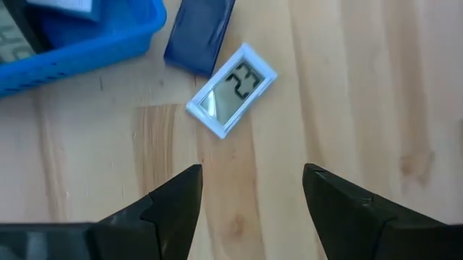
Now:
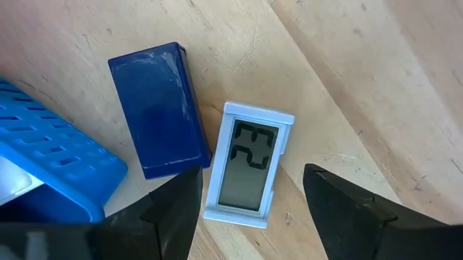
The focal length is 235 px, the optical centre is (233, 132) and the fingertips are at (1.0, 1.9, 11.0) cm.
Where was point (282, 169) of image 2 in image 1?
[250, 111]
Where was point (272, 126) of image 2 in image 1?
[261, 75]
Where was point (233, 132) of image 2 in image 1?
[236, 64]
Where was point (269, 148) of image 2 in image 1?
[252, 88]
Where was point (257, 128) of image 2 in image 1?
[252, 71]
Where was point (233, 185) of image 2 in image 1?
[217, 98]
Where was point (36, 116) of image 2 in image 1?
out of view
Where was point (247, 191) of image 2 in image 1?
[223, 107]
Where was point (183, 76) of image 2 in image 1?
[230, 9]
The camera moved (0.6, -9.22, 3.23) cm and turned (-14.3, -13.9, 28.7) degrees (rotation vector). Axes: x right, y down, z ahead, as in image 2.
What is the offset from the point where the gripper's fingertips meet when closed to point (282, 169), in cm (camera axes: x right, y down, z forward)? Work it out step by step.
Same point in image 1: (250, 111)
Lens distortion: small
Corrected for the turn = (250, 111) rotated by (14.3, 13.9, -28.7) degrees = (281, 28)
Parallax in y = 28 - 169 = -141 px
Pixels from centre = 28 - 132 = -104 px
Depth = (focal length × move down - pixels from centre × move ahead) / parallax = (235 × (-9.22) - (-104) × 3.23) / (-141) = (-2166.7 - (-335.92)) / (-141) = -1830.78 / (-141) = 13.0 cm
Right of the camera = (x - centre x) × depth / focal length = (282 - 233) × 13.0 / 235 = 2.7 cm
Down from the camera = (y - centre y) × depth / focal length = (169 - 132) × 13.0 / 235 = 2.0 cm
Offset = (right, down, depth) - fingertips = (2.7, 2.0, 13.0) - (1.0, 1.9, 11.0) = (1.7, 0.1, 2.0) cm
Between the fingers? no
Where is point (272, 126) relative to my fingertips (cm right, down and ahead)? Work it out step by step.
Same point in image 1: (261, 75)
Lens distortion: small
Corrected for the turn = (261, 75) rotated by (14.3, 13.9, -28.7) degrees = (273, -18)
Parallax in y = -18 - 126 = -144 px
Pixels from centre = -18 - 132 = -150 px
Depth = (focal length × move down - pixels from centre × move ahead) / parallax = (235 × (-9.22) - (-150) × 3.23) / (-144) = (-2166.7 - (-484.5)) / (-144) = -1682.2 / (-144) = 11.7 cm
Right of the camera = (x - centre x) × depth / focal length = (272 - 233) × 11.7 / 235 = 1.9 cm
Down from the camera = (y - centre y) × depth / focal length = (126 - 132) × 11.7 / 235 = -0.3 cm
Offset = (right, down, depth) - fingertips = (1.9, -0.3, 11.7) - (1.0, 1.9, 11.0) = (0.9, -2.2, 0.7) cm
Between the fingers? maybe
